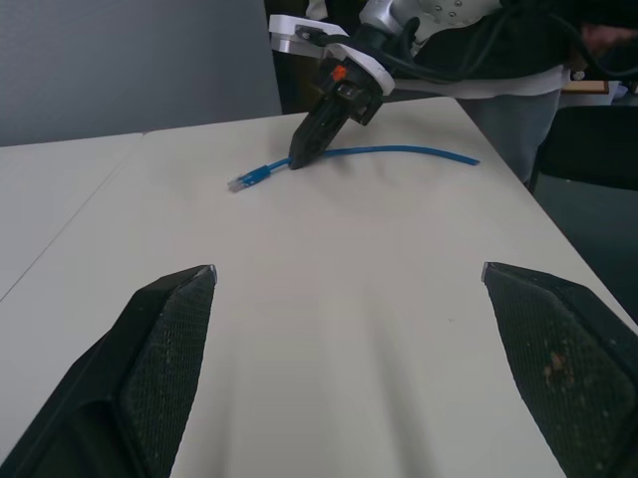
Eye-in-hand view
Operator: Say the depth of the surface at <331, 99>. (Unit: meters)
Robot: 0.347 meters
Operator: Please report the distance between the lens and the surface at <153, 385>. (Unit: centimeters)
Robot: 6.6 centimeters
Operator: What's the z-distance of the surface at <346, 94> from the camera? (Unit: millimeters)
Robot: 331 millimeters
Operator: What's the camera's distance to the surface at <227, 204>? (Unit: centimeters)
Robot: 35.2 centimeters
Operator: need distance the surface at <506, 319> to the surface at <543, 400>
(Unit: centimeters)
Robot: 2.1 centimeters
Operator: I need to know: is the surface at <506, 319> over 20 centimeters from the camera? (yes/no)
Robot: No
